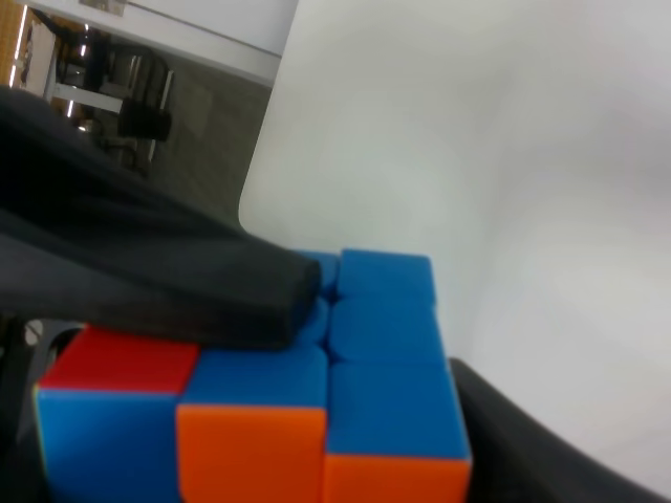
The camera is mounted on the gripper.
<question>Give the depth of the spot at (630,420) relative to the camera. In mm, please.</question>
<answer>~302mm</answer>
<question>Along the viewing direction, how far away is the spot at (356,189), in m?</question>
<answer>~0.552m</answer>
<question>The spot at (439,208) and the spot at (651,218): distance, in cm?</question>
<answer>~16.1cm</answer>
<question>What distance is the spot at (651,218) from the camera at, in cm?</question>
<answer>~30.7cm</answer>
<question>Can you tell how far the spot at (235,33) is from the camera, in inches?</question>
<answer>~41.0in</answer>
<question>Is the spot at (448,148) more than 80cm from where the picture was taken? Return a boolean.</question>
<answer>false</answer>
